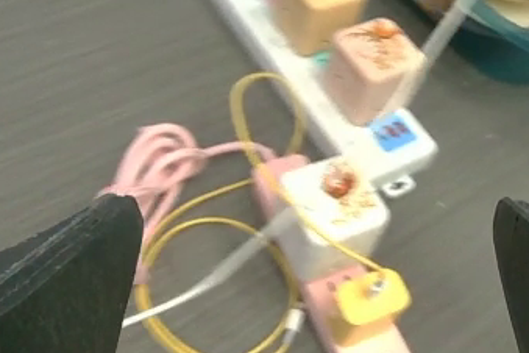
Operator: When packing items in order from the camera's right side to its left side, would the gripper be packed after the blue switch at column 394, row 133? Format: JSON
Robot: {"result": "yes"}
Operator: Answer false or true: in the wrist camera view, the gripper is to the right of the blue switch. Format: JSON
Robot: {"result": "false"}
